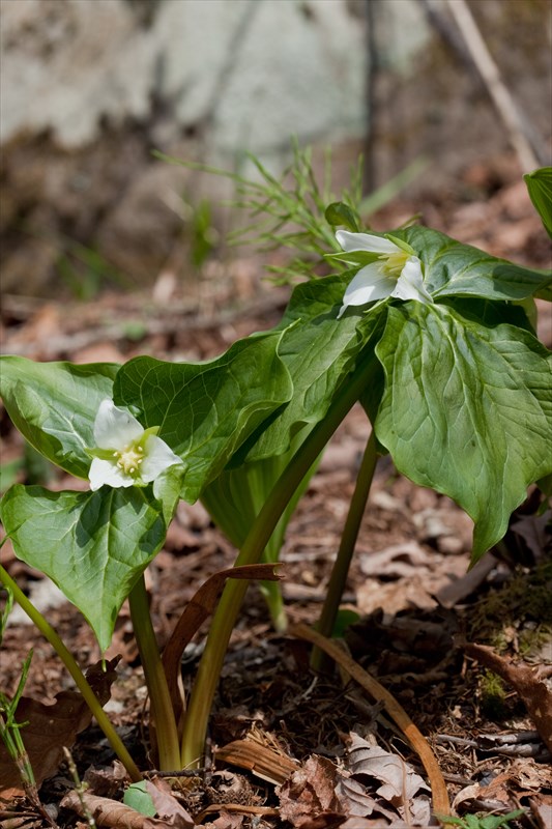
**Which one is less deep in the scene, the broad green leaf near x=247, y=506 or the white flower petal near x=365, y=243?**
white flower petal

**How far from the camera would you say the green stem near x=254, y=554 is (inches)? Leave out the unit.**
23.2

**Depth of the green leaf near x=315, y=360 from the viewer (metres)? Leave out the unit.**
0.563

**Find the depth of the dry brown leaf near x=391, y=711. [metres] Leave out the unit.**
0.611

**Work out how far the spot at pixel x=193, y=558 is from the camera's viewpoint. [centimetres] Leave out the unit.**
86.1

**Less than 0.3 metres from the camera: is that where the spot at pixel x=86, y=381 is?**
Nope.

